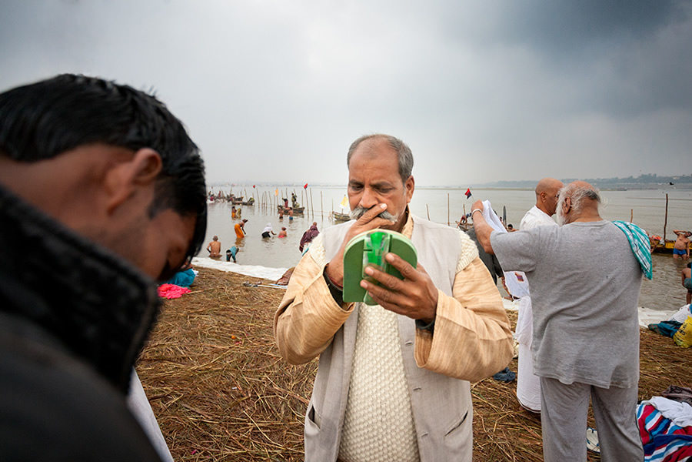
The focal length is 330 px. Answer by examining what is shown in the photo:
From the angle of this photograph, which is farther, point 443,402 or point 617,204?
point 617,204

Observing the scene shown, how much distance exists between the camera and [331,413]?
5.46 feet

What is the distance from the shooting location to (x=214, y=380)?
429 cm

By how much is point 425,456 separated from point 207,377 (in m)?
3.64

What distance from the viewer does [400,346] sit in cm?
171

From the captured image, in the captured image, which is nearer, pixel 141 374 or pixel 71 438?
pixel 71 438

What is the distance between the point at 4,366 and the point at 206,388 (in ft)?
14.6

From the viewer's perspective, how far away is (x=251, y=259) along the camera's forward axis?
18406mm

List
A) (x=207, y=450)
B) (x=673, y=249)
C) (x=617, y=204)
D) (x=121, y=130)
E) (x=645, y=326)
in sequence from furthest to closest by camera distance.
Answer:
(x=617, y=204), (x=673, y=249), (x=645, y=326), (x=207, y=450), (x=121, y=130)

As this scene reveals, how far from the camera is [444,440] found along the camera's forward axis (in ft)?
5.22

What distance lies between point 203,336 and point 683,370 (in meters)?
7.48

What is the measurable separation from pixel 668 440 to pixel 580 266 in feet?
6.21

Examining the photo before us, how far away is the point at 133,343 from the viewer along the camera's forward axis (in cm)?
49

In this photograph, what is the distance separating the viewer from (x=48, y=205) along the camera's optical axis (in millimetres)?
513

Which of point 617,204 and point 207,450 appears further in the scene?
point 617,204

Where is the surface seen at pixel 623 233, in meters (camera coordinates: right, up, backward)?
(2.22, -0.02, -2.62)

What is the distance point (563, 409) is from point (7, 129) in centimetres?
358

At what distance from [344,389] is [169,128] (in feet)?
4.70

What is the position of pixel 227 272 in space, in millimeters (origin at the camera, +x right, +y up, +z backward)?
(-3798, -1324, -10578)

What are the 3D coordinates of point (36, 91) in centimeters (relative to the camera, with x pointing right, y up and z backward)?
(-57, 26, -61)

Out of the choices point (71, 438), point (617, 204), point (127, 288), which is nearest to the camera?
point (71, 438)

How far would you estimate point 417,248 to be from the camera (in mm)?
1904

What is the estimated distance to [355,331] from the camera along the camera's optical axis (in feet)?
5.74
